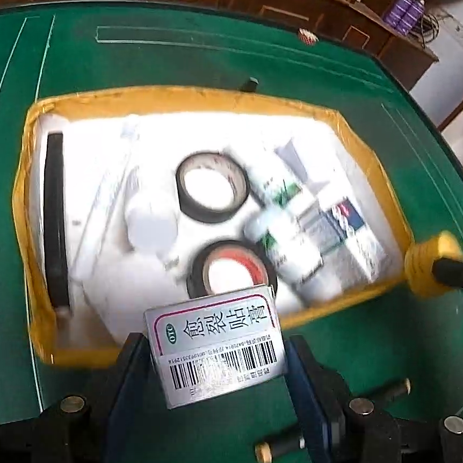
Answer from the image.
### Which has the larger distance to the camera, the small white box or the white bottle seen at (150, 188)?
white bottle

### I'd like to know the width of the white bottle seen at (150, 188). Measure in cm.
3.3

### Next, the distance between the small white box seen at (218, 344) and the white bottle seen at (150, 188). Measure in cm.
11.5

